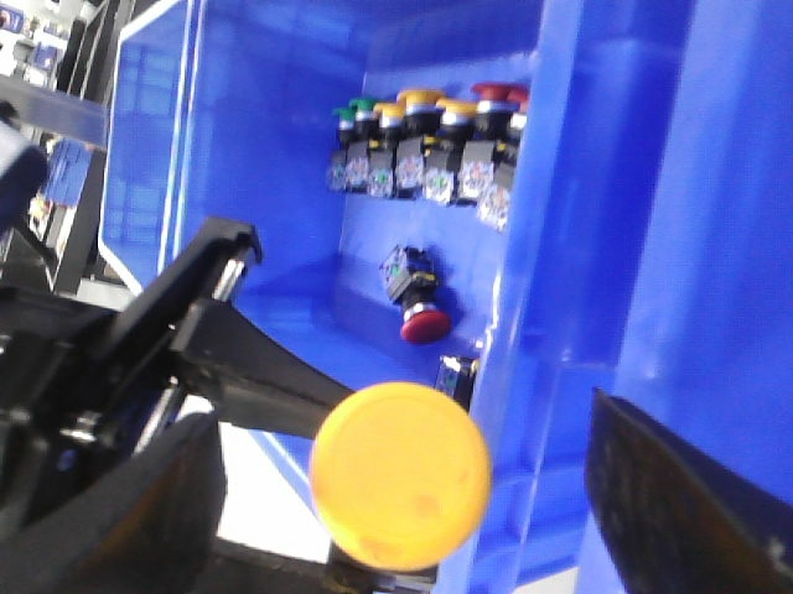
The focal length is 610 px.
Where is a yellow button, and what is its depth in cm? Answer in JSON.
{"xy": [400, 460], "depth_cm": 12.6}
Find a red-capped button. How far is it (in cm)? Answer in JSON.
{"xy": [428, 327], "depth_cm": 46.4}
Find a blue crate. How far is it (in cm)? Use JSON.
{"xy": [229, 87], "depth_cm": 54.1}
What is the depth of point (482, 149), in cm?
41.4
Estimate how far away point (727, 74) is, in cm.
14.9
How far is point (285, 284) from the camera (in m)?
0.597
